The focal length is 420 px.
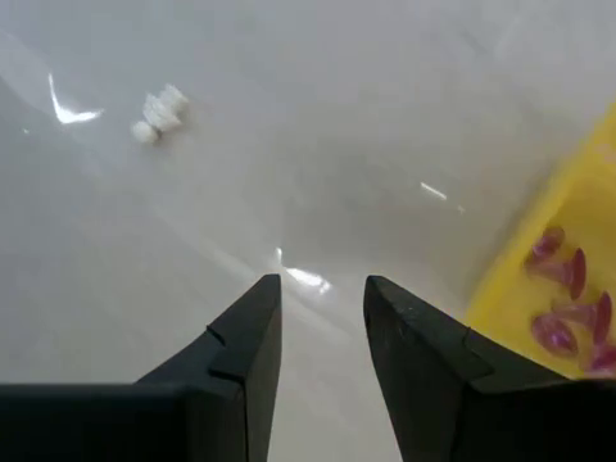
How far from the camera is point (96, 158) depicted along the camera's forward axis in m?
0.235

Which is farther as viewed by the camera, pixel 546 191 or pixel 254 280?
pixel 254 280

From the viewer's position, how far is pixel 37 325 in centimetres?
25.0

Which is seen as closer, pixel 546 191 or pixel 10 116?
pixel 546 191

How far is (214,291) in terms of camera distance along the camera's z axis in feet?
0.756

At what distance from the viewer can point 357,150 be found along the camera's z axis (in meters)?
0.213

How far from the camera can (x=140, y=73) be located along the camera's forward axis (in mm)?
227

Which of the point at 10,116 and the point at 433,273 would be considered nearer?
the point at 433,273

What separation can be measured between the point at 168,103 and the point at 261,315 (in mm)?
170

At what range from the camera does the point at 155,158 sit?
23.0cm

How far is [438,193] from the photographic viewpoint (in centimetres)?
20.8

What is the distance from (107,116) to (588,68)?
0.244 meters

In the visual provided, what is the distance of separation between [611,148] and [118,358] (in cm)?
26.9

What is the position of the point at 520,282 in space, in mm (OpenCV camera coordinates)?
(100, 25, 202)

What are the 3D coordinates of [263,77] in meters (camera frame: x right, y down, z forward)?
(-0.023, -0.080, 0.217)

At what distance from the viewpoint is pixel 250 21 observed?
8.48 inches

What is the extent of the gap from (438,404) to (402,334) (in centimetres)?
1.6

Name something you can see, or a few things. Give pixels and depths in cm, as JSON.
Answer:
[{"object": "yellow tray", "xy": [605, 244], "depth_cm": 19.5}]
